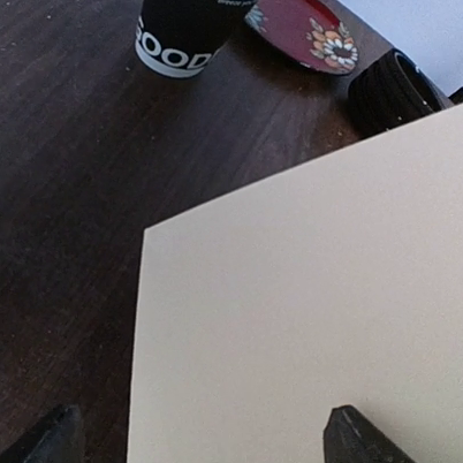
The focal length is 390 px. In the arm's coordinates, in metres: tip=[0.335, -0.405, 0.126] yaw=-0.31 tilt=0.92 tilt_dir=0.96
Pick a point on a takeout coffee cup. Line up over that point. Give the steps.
Takeout coffee cup: at (197, 0)
Spot straight below the gripper: (129, 411)
Error right in the picture: about 0.004 m
Error up in the picture: about 0.225 m
Picture right, in the arm's axes = (cos(yaw), sin(yaw)) = (cos(-0.31), sin(-0.31)) = (0.952, -0.305)
Picture up, in the arm's axes = (-sin(yaw), cos(yaw)) = (0.305, 0.952)
Move = error right * picture right + error up * picture up = 0.004 * (0.952, -0.305) + 0.225 * (0.305, 0.952) = (0.072, 0.213) m
Target = tip + move = (0.335, -0.405) + (0.072, 0.213) = (0.407, -0.192) m
Length of the move = sqrt(0.072^2 + 0.213^2) = 0.225 m
Lined up already (within 0.02 m)? 0.225 >= 0.02, so no
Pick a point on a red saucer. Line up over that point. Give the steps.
Red saucer: at (289, 17)
Spot straight below the gripper: (129, 411)
Error right in the picture: about 0.134 m
Error up in the picture: about 0.378 m
Picture right, in the arm's axes = (cos(yaw), sin(yaw)) = (cos(-0.31), sin(-0.31)) = (0.952, -0.305)
Picture up, in the arm's axes = (-sin(yaw), cos(yaw)) = (0.305, 0.952)
Move = error right * picture right + error up * picture up = 0.134 * (0.952, -0.305) + 0.378 * (0.305, 0.952) = (0.243, 0.319) m
Target = tip + move = (0.335, -0.405) + (0.243, 0.319) = (0.578, -0.086) m
Length of the move = sqrt(0.243^2 + 0.319^2) = 0.401 m
Lined up already (within 0.02 m)? 0.401 >= 0.02, so no
